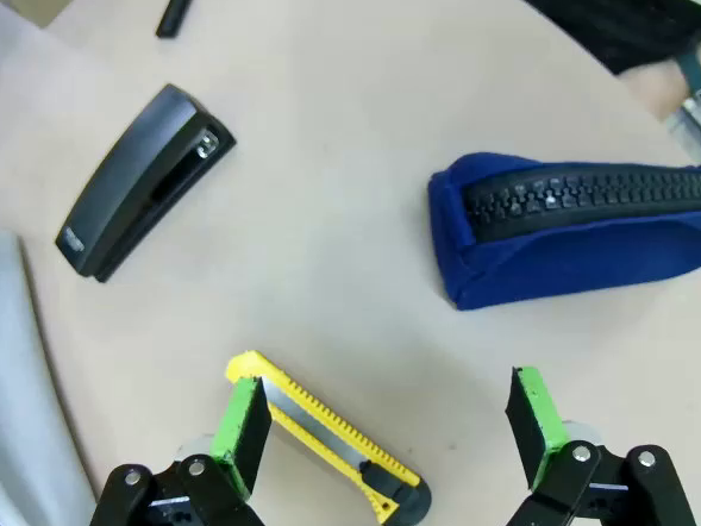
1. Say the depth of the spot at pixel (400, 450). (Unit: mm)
Close to 240 millimeters.
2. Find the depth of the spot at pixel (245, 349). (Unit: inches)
Roughly 9.4 inches.
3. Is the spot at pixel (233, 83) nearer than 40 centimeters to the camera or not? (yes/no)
yes
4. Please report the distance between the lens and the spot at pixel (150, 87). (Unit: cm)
The camera is 25.3 centimeters from the spot at pixel (150, 87).
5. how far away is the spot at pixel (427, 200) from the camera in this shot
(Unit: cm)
Around 26.0 centimeters.
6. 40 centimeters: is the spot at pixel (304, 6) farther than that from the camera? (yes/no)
no
